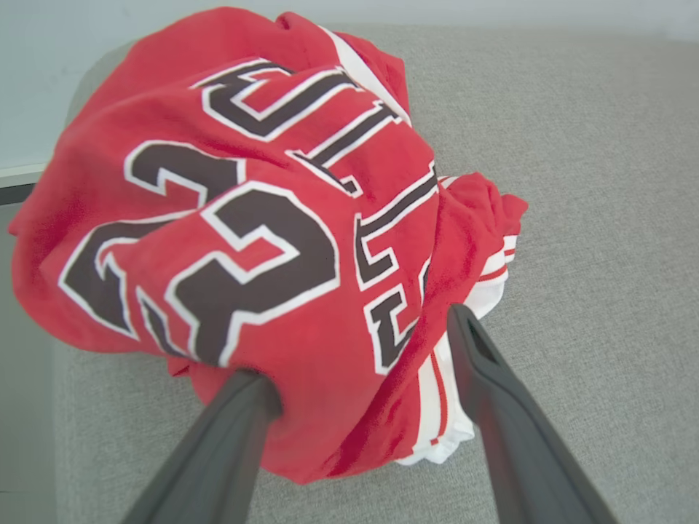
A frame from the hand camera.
Where along the depth axis is the spot at x=679, y=225, counting from the camera? Reply in plain English.
Looks like 250 millimetres.
How far is the spot at x=607, y=471 from the spot at x=679, y=225? Reply in plain English.
That's roughly 201 millimetres.
Along the viewing direction, how far away is the spot at x=660, y=501? Reply in plain English.
Roughly 163 millimetres from the viewpoint.
Calculate the distance from the spot at x=660, y=501 to the spot at x=664, y=124. Reply in plain English.
Around 309 millimetres.
What's the distance to the spot at x=607, y=471 from the camera position? Reply in plain English.
That's 167 millimetres.
From where the camera sits, does the spot at x=664, y=124 lie nearer than the spot at x=630, y=300? Write 1 for yes and 0 for no.
0
Of the spot at x=606, y=143 and the spot at x=628, y=59, which sits deeper in the scene? Reply in plain English.
The spot at x=628, y=59, by depth.
Measure the straight-line distance from the spot at x=606, y=143 to the spot at x=628, y=59. Reply in plain English.
Close to 127 millimetres.
